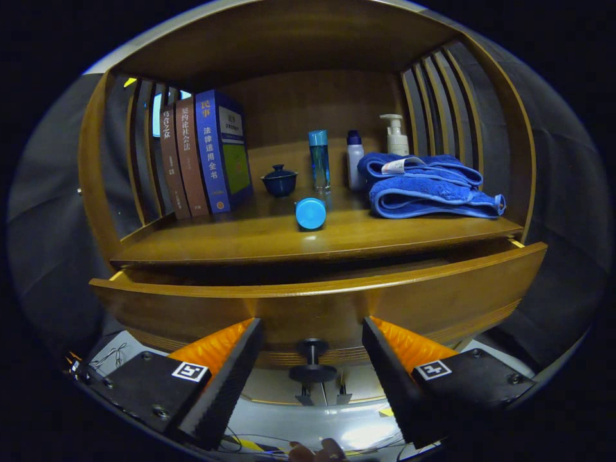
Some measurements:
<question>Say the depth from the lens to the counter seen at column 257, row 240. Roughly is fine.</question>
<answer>21 cm</answer>
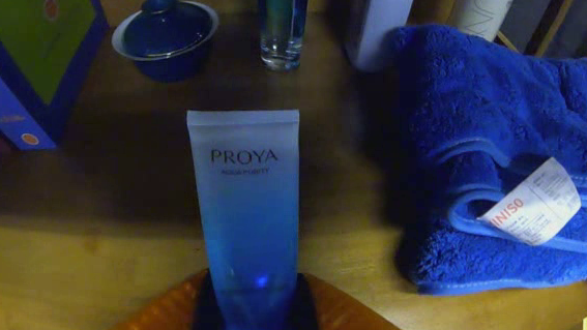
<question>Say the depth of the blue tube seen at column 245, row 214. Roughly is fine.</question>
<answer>10 cm</answer>
